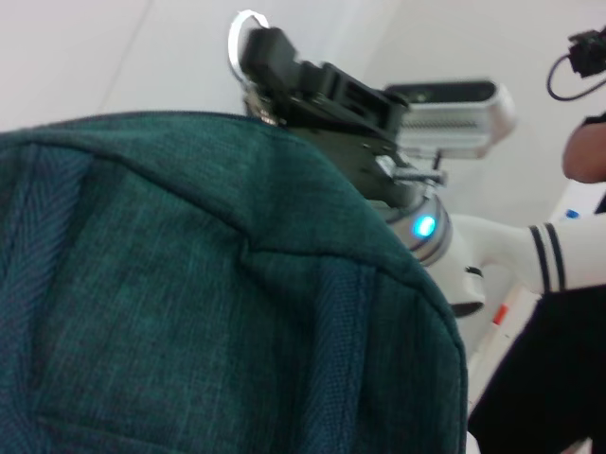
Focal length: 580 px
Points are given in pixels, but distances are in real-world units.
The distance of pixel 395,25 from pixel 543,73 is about 0.4 m.
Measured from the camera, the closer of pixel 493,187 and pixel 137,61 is pixel 137,61.
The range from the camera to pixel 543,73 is 1.5 m.
